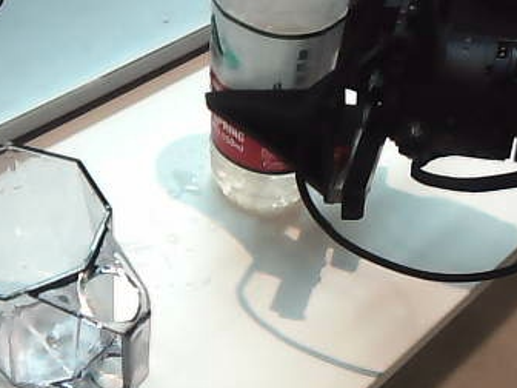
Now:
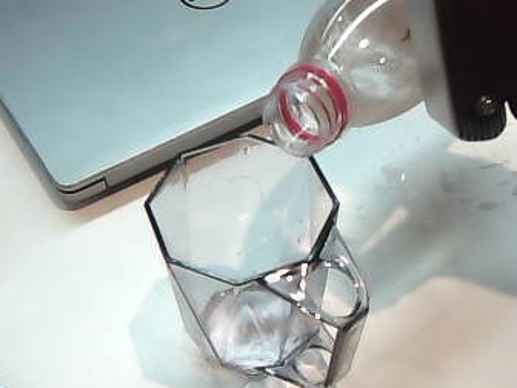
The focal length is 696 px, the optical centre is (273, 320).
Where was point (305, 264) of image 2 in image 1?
[81, 272]
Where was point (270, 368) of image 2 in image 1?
[67, 383]
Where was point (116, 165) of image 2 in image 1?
out of view
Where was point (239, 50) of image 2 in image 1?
[13, 58]
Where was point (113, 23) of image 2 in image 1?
out of view
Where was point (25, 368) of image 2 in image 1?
out of view
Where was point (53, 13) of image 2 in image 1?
out of view
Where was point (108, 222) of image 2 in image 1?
out of view
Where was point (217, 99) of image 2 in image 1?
out of view
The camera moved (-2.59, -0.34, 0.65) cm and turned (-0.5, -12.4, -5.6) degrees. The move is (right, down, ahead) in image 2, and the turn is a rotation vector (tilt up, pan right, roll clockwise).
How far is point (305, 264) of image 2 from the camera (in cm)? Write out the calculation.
Same point in image 1: (81, 272)
Lens distortion: small
Without the rotation = (81, 272) rotated by (0.5, 12.4, 5.6) degrees = (242, 257)
Shift in x = 242 − 305 = -63 px
Pixels from centre = 242 − 273 = -31 px
Depth = (focal length × move right − pixels from centre × move ahead) ÷ shift = (696 × (-2.59) − (-31) × 0.65) ÷ (-63) = (-1802.64 − (-20.15)) ÷ (-63) = -1782.49 ÷ (-63) = 28.3 cm
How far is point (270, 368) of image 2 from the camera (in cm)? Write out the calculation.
Same point in image 1: (67, 383)
Lens distortion: small
Without the rotation = (67, 383) rotated by (0.5, 12.4, 5.6) degrees = (219, 362)
Shift in x = 219 − 270 = -51 px
Pixels from centre = 219 − 273 = -54 px
Depth = (focal length × move right − pixels from centre × move ahead) ÷ shift = (696 × (-2.59) − (-54) × 0.65) ÷ (-51) = (-1802.64 − (-35.1)) ÷ (-51) = -1767.54 ÷ (-51) = 34.7 cm
